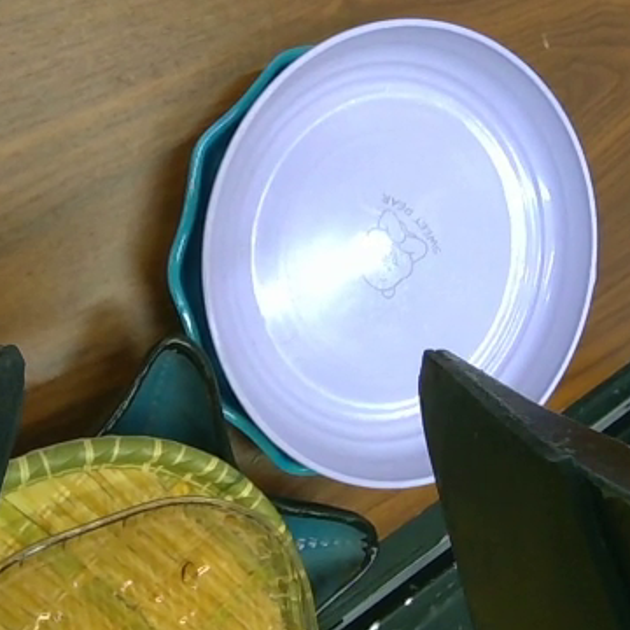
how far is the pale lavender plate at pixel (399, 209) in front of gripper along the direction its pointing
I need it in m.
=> 0.140 m
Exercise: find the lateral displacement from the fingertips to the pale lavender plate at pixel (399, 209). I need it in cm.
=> Right: 7.4 cm
